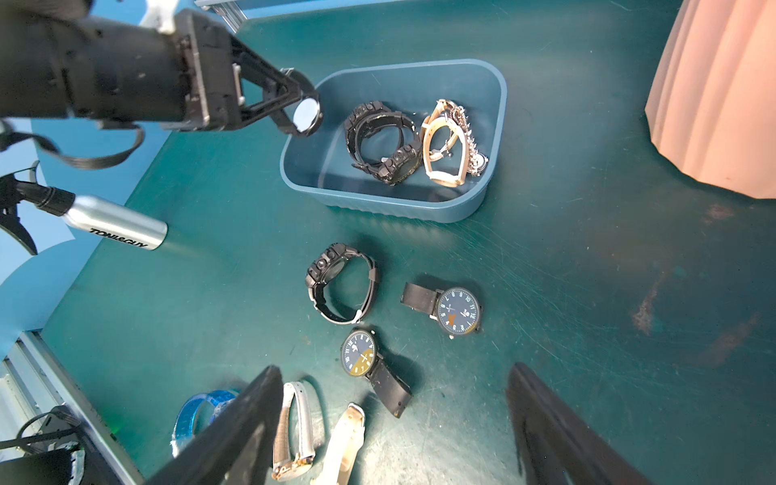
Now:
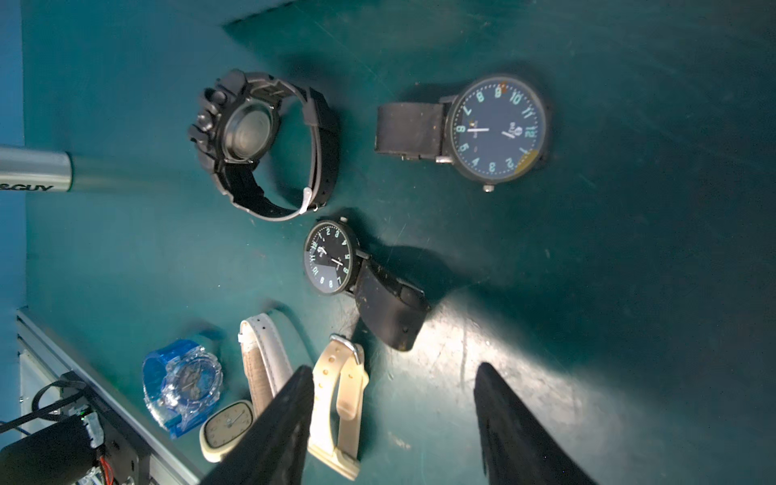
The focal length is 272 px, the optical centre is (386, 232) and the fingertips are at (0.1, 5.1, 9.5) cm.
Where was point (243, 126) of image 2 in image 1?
[334, 268]
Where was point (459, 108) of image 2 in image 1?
[444, 296]
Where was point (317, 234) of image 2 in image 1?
[354, 336]
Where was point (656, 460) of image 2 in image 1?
out of view
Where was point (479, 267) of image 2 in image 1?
[442, 378]
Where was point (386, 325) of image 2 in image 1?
[390, 400]
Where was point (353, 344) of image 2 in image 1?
[363, 411]
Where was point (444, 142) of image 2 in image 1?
[435, 310]
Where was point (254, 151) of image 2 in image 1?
[330, 278]
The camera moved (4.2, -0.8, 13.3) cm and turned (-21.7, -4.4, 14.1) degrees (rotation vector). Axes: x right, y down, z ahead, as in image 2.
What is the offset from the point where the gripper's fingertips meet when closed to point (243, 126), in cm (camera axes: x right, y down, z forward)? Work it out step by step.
Same point in image 1: (334, 268)
Lens distortion: small
With the camera's turn undone = (334, 268) rotated by (21.7, 4.4, -14.1) degrees = (352, 174)
Disparity in x = 352 − 243 = 109 px
Pixels from centre = 352 − 386 = -34 px
Depth = (focal length × move right − pixels from centre × move ahead) ÷ disparity = (272 × 4.2 − (-34) × 13.3) ÷ 109 = (1142.4 − (-452.2)) ÷ 109 = 1594.6 ÷ 109 = 14.6 cm
Right of the camera ≈ -7.7 cm
Down from the camera ≈ -5.3 cm
From the fingertips = (right, down, depth) − fingertips = (-7.7, -5.3, 14.6) − (0.1, 5.1, 9.5) = (-7.8, -10.4, 5.1) cm
Would closing now pinch that exact spot? no
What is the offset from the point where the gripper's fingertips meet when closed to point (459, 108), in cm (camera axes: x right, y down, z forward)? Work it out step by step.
Same point in image 1: (444, 296)
Lens distortion: small, but non-square pixels can throw off triangulation
Depth by eye ≈ 11.1 cm
Right of the camera ≈ 3.0 cm
Down from the camera ≈ -4.7 cm
From the fingertips = (right, down, depth) − fingertips = (3.0, -4.7, 11.1) − (0.1, 5.1, 9.5) = (2.9, -9.8, 1.6) cm
Would closing now pinch that exact spot? no
